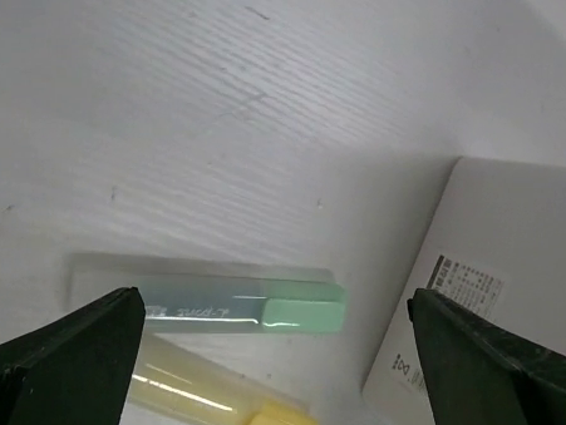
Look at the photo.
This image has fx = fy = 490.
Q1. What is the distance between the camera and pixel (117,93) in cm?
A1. 17.6 cm

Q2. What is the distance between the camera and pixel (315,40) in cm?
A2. 20.4 cm

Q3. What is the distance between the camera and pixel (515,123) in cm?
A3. 26.2 cm

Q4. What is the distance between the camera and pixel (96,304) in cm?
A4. 12.7 cm

